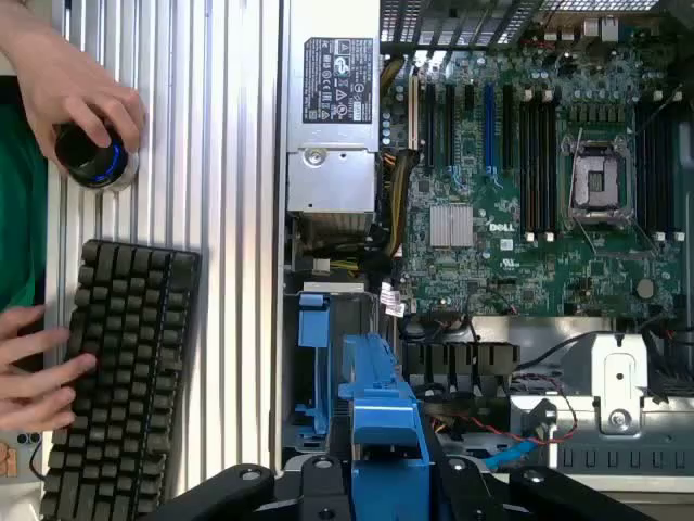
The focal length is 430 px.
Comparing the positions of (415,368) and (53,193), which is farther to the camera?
(53,193)

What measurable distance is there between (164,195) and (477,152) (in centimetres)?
34.6

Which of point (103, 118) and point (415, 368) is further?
point (103, 118)

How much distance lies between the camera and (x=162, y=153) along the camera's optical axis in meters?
0.478

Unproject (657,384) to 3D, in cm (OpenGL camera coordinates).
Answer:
(26.9, -10.3, -36.5)

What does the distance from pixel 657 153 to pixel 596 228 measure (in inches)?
4.00

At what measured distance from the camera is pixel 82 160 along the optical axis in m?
0.428

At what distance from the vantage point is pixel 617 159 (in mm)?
444

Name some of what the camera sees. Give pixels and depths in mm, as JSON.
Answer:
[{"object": "keyboard", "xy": [120, 369], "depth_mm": 434}, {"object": "knob", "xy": [95, 160], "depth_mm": 415}, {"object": "motherboard", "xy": [521, 162], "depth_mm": 445}]

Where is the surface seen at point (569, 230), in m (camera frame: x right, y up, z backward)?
(0.233, 0.036, -0.443)

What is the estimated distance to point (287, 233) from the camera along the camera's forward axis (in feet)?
1.065

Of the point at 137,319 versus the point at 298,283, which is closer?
the point at 298,283

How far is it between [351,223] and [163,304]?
222 millimetres

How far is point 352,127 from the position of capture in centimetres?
30.5

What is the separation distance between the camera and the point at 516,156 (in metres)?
0.447

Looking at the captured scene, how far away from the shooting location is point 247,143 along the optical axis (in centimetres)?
47.8

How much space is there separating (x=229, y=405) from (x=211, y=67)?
379 millimetres

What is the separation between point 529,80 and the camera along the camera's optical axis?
449mm
